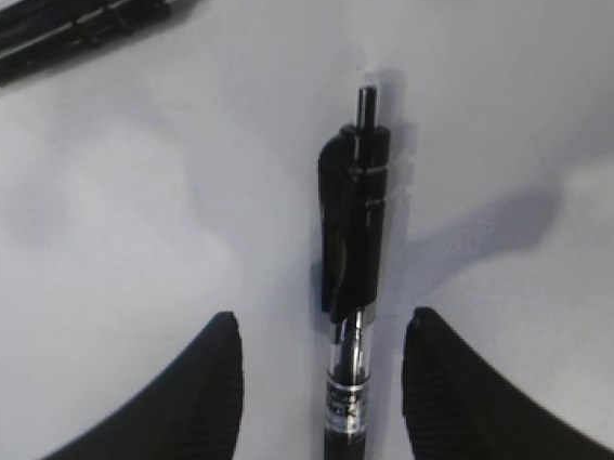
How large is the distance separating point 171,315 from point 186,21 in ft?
0.251

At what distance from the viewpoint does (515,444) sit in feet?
0.228

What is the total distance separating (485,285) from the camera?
0.436 feet

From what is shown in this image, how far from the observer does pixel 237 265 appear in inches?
5.47

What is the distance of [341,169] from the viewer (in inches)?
4.59

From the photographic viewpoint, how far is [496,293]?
13.4cm

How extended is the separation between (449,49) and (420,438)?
0.263 feet

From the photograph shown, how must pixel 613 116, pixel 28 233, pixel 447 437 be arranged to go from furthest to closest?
pixel 28 233
pixel 613 116
pixel 447 437

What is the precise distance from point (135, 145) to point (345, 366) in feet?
0.247

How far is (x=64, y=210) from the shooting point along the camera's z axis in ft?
0.454

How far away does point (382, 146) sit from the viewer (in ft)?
0.377

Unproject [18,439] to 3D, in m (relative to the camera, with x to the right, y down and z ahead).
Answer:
(-0.090, 0.066, 0.172)

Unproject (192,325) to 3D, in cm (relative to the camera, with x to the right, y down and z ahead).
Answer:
(-3.1, 2.6, 14.8)

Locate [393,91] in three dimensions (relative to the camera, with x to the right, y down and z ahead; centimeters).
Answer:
(1.9, -3.1, 11.7)

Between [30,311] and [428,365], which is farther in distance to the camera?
[30,311]

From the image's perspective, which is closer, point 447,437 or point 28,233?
point 447,437

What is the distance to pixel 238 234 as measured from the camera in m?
0.135

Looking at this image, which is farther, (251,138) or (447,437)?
(251,138)

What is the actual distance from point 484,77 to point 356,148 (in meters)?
0.032

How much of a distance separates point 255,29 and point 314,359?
87mm

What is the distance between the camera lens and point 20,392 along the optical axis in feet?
0.540

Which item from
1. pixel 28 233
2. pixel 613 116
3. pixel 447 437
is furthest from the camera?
pixel 28 233

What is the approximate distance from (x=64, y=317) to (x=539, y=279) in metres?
0.127
